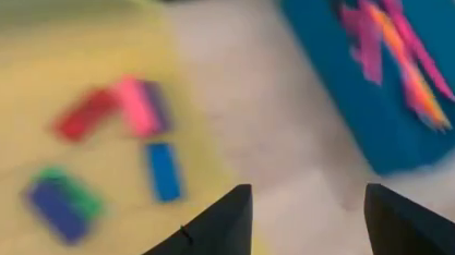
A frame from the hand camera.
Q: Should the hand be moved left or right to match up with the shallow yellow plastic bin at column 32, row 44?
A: Easy: left.
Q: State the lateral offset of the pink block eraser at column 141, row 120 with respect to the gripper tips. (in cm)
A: Approximately 12 centimetres left.
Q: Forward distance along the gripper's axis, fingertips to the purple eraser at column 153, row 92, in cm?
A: Roughly 20 centimetres ahead of the tips.
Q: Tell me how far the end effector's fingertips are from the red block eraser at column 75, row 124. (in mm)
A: Roughly 231 millimetres.
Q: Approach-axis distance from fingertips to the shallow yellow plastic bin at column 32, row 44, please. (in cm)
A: Approximately 19 centimetres.
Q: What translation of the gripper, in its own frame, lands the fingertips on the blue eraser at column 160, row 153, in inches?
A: In the tool frame, the offset from the fingertips to the blue eraser at column 160, row 153 is 4 inches left, 2 inches down and 7 inches forward.
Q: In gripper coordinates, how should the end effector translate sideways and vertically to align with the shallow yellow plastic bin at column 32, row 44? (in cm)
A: Move the gripper 21 centimetres left and 3 centimetres up.
